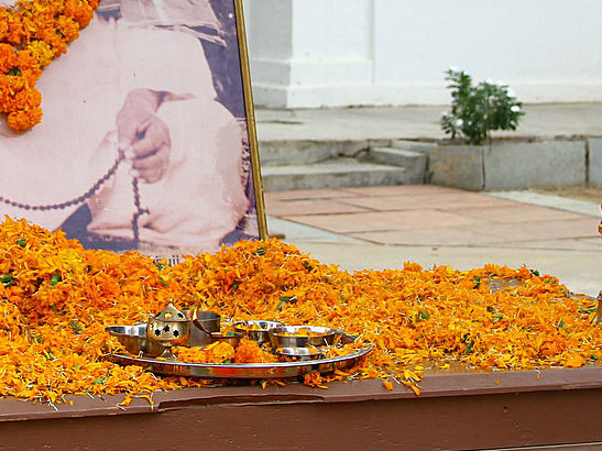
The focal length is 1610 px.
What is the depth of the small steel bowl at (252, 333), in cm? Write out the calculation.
Endpoints: (221, 334), (276, 346)
Actual size ≈ 11.1 cm
Size in the image = √((276 - 221)² + (346 - 334)²) = 56 px
Depth = focal length · actual size / size in the image = 1610 · 11.1 / 56 = 319.1 cm
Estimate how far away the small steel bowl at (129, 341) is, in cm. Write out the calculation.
Endpoints: (106, 330), (146, 330)
Actual size ≈ 7.7 cm
Size in the image = 146 - 106 = 40 px
Depth = focal length · actual size / size in the image = 1610 · 7.7 / 40 = 309.9 cm
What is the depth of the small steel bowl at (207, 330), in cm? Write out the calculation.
Endpoints: (203, 309), (203, 346)
Actual size ≈ 7.2 cm
Size in the image = 346 - 309 = 37 px
Depth = focal length · actual size / size in the image = 1610 · 7.2 / 37 = 313.3 cm
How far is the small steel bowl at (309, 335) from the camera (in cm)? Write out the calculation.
Endpoints: (269, 336), (338, 336)
Actual size ≈ 13.1 cm
Size in the image = 338 - 269 = 69 px
Depth = focal length · actual size / size in the image = 1610 · 13.1 / 69 = 305.7 cm
